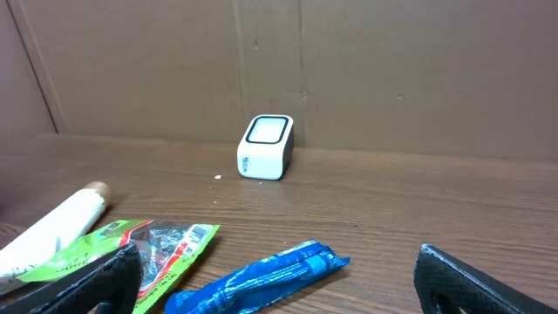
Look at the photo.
[INFO] the spot at pixel (108,273) camera range (centimetres): 8
[INFO] the spot at pixel (209,78) distance from lens (centimetres): 68
[INFO] camera range to the spot at pixel (77,187) (centimetres): 56
[INFO] camera depth of the spot at pixel (458,286) (centimetres): 7
